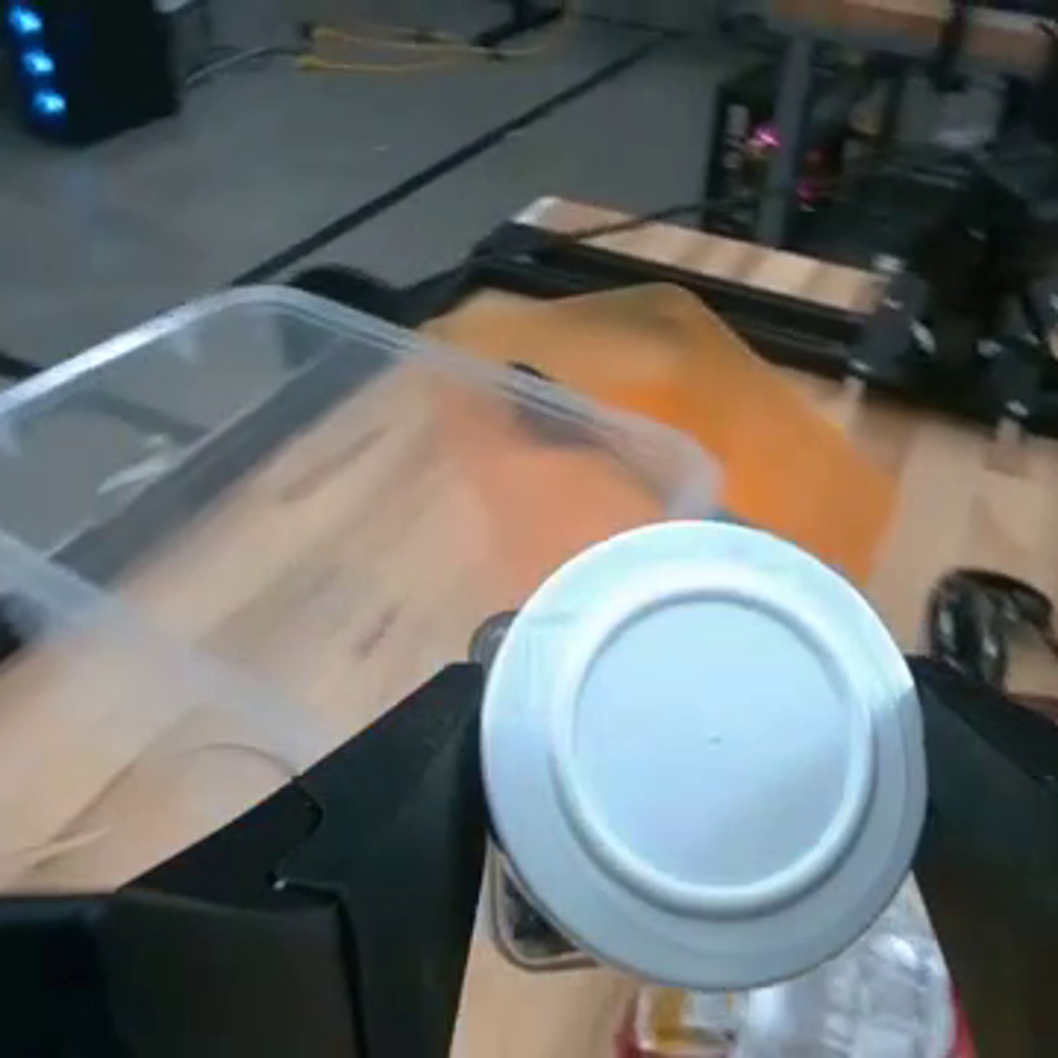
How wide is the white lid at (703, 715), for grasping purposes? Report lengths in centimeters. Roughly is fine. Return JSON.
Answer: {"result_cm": 4}
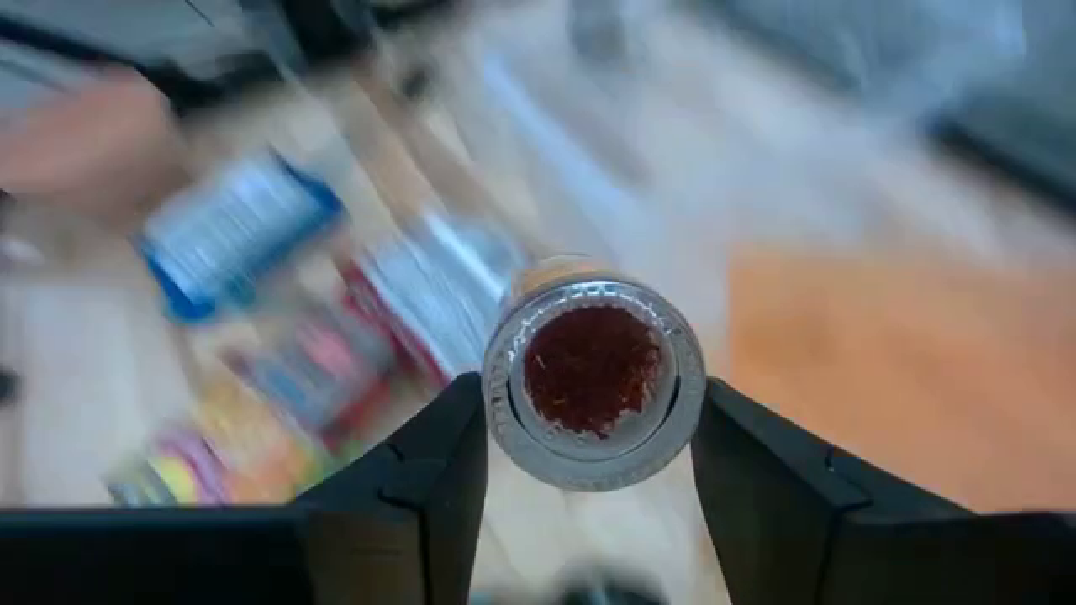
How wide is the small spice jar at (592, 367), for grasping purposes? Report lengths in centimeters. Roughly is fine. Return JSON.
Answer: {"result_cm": 4}
